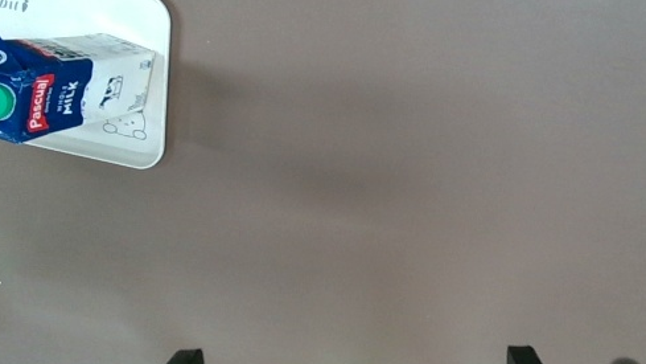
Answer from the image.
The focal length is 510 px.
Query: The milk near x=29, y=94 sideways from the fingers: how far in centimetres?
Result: Left: 31.0 cm
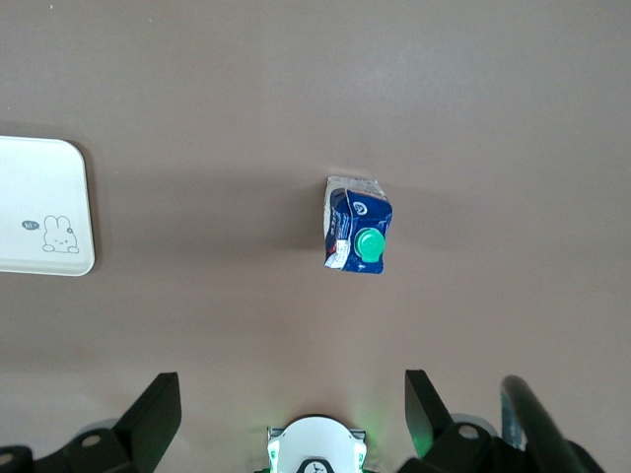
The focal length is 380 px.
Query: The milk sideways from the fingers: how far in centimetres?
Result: Right: 5.4 cm
